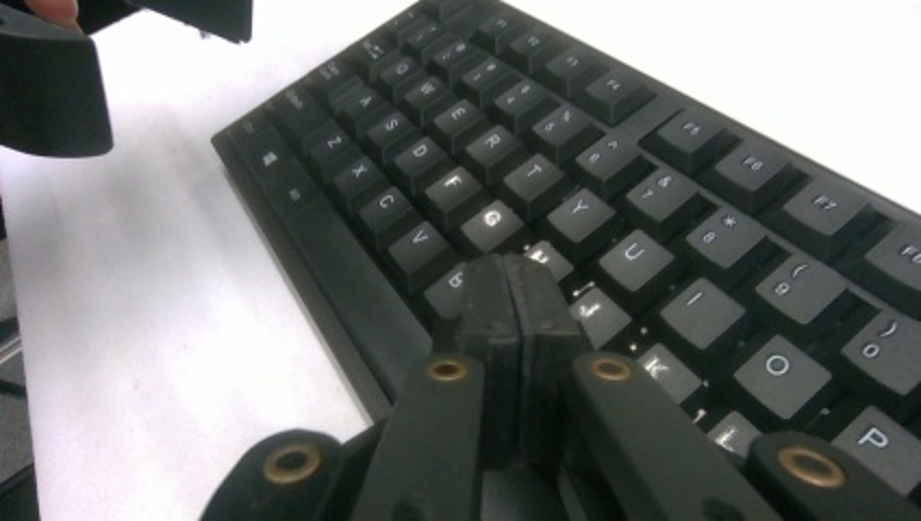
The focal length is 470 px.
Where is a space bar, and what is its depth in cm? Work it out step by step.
Location: (392, 339)
Opposite edges: (336, 311), (385, 278)
Apparent size = √((385 − 336)² + (311 − 278)²) = 59 px
Physical size ≈ 1.6 cm
Distance from the camera = focal length × physical size ÷ apparent size = 470 × 1.6 ÷ 59 = 12.7 cm
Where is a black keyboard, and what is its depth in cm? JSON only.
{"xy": [472, 142], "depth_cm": 15.2}
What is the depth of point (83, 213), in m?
0.203
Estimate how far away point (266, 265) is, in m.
0.167
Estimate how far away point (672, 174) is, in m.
0.124
